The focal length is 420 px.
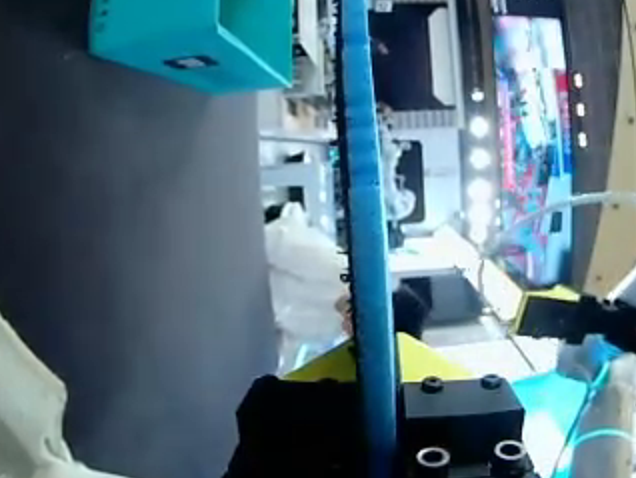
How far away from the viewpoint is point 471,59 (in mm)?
5914

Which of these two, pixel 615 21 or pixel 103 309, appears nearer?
pixel 103 309

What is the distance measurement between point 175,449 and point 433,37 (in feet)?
22.18

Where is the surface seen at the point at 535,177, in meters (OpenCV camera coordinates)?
(3.434, -0.922, 6.046)

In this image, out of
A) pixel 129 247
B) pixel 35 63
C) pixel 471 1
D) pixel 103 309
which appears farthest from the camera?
pixel 471 1

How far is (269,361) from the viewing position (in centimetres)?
98.3

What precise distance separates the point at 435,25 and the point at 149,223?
6656mm

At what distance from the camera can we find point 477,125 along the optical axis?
6108mm

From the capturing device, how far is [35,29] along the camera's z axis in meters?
0.25

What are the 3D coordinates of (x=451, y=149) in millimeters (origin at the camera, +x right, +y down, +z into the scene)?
(2079, -1396, 6296)

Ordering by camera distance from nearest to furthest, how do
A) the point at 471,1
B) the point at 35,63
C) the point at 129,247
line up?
the point at 35,63 → the point at 129,247 → the point at 471,1

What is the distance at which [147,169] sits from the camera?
0.47 m

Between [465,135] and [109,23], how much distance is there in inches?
257.05

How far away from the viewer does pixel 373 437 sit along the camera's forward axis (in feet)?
0.25

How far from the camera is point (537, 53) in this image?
5.64 metres

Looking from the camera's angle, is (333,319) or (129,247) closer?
(129,247)

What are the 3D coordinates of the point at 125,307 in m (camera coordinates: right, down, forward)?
(-0.208, 0.078, 0.419)

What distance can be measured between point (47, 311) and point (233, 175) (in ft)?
1.76

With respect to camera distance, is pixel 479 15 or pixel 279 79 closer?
pixel 279 79

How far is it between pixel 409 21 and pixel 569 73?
9.175ft

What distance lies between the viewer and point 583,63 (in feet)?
17.25

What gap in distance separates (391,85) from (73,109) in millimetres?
6449

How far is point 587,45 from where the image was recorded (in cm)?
505.3
